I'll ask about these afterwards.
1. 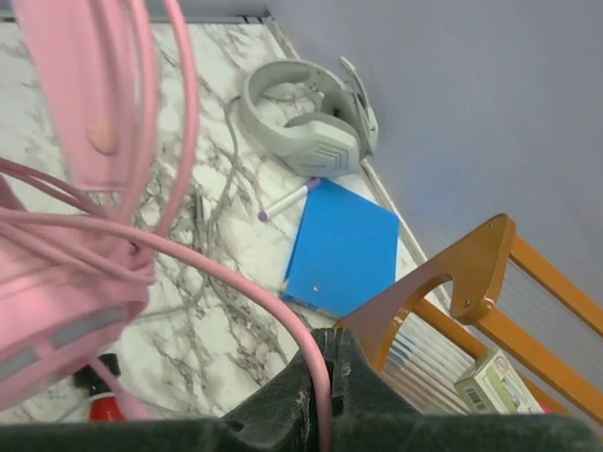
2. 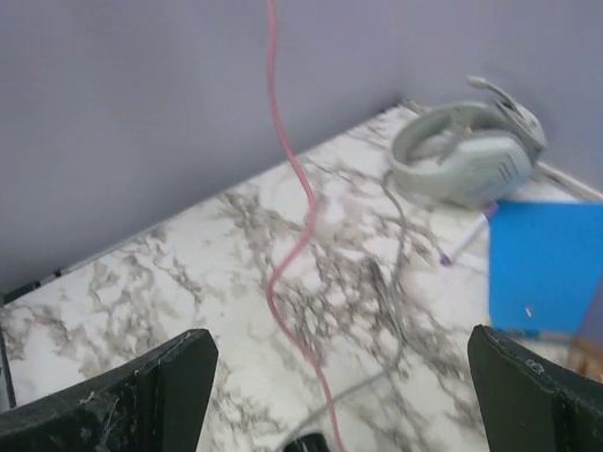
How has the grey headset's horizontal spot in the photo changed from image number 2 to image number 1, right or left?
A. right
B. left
B
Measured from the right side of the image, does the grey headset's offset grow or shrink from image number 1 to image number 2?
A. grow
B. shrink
B
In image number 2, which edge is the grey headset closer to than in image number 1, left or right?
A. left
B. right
B
